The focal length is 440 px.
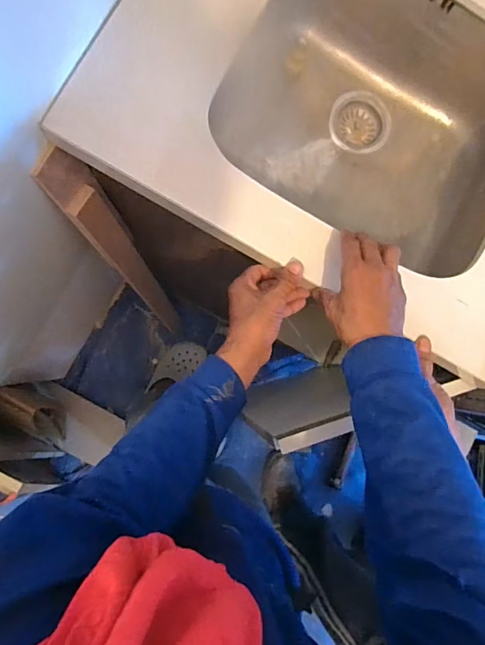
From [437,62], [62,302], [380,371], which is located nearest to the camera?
[380,371]

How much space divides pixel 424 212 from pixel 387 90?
0.233 metres

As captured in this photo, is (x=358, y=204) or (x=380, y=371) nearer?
(x=380, y=371)

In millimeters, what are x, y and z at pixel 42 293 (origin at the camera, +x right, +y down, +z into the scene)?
(-373, -51, 822)

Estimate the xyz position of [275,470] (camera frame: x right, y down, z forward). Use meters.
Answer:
(0.101, 0.463, 1.358)

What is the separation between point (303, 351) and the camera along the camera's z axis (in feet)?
4.368

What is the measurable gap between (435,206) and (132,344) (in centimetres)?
90.4

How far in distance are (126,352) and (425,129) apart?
0.964 metres

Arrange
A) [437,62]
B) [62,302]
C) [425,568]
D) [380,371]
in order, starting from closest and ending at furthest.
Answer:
1. [425,568]
2. [380,371]
3. [437,62]
4. [62,302]

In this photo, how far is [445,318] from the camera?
1.879 feet

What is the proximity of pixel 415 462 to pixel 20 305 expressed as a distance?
2.161 ft

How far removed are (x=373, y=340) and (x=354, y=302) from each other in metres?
0.050

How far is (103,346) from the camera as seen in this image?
1312mm

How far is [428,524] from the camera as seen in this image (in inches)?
13.51

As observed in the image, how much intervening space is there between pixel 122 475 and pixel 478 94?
81.5cm

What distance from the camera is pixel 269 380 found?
1380 millimetres

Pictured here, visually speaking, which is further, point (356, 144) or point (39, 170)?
point (356, 144)

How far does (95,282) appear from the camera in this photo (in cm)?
110.8

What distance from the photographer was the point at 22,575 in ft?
0.932

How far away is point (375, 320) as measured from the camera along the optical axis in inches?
17.75

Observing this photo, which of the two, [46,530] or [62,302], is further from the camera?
[62,302]

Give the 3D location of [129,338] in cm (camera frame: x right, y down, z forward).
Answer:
(-34.2, 5.3, 133.2)

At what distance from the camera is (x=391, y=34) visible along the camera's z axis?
822 millimetres
